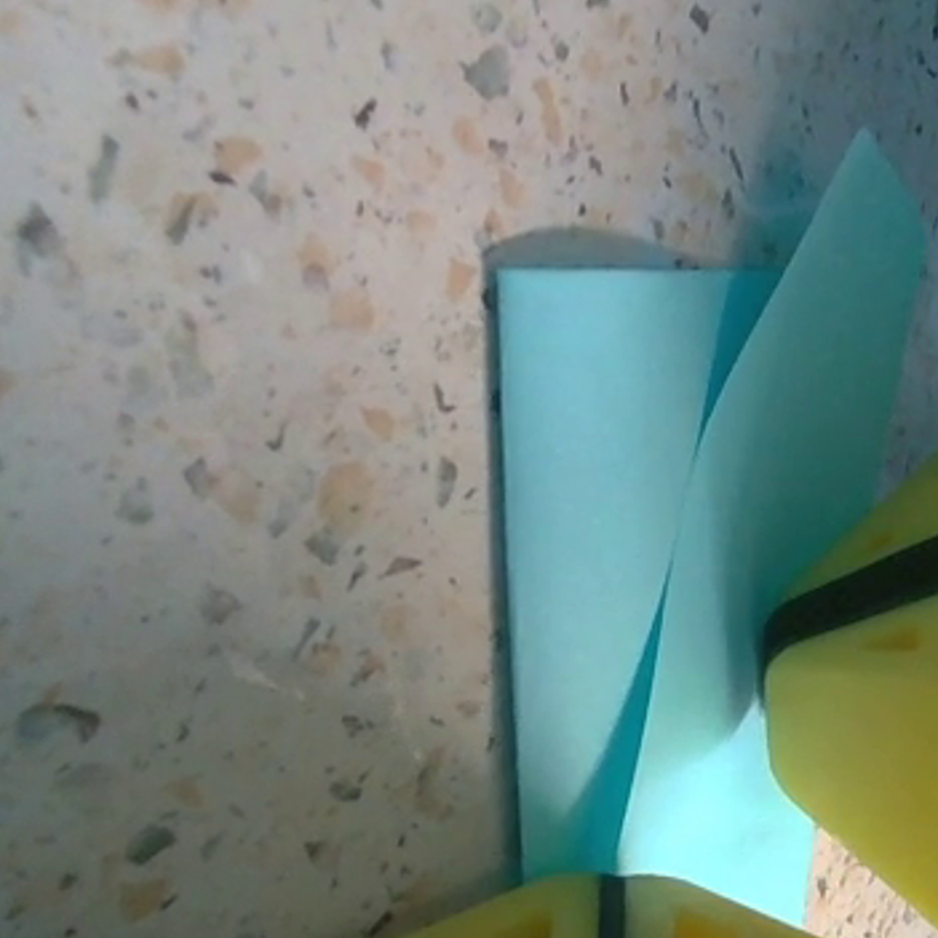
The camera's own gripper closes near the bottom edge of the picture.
left/right shift for the paper at (696, 412): Right: 7 mm
Vertical fingertip aim correction toward the paper at (696, 412) (wrist cam): Up
the paper at (696, 412) along-axis offset from the jaw tips: 25 mm
